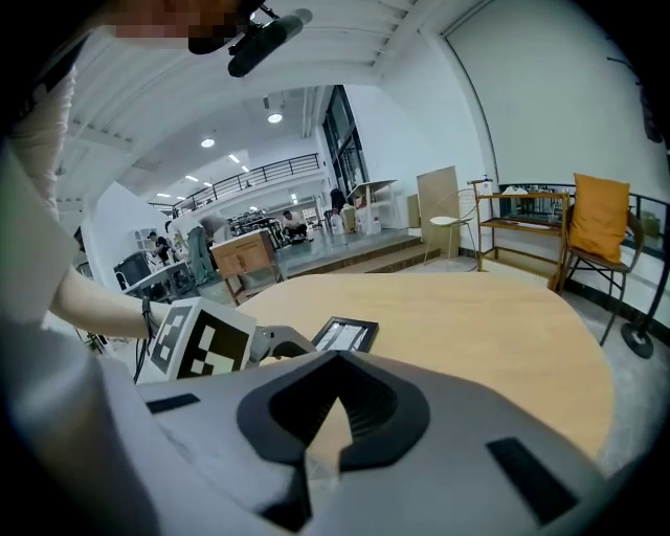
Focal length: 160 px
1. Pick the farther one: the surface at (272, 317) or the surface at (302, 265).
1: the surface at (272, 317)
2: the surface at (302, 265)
2
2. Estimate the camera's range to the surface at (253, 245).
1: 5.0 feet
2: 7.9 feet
1
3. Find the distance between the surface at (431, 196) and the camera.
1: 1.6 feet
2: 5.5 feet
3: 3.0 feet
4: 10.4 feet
2
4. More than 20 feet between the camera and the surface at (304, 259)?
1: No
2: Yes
1
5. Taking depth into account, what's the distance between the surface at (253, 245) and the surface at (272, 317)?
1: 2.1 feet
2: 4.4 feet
2
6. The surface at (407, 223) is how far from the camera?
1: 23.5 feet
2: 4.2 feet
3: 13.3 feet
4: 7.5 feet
4
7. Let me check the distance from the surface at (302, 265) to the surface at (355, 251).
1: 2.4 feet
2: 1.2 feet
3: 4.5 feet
1
